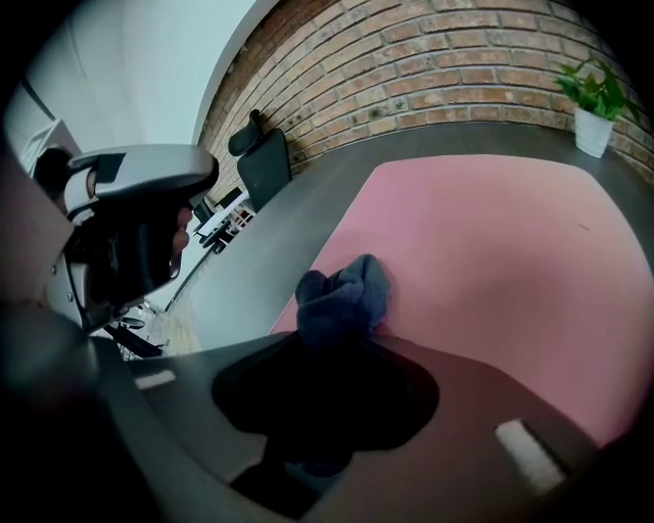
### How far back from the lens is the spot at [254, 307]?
The depth is 19.7 centimeters.

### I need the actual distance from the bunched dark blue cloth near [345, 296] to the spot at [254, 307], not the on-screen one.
About 15.6 centimeters, straight-line.

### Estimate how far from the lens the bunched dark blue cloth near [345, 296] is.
Its depth is about 9.9 centimeters.

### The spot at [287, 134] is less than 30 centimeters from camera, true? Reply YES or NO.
NO.

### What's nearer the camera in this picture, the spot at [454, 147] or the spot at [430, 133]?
Should be the spot at [454, 147].

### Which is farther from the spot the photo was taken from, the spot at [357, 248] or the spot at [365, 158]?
The spot at [365, 158] is more distant.

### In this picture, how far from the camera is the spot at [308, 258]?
Around 21.0 centimeters.

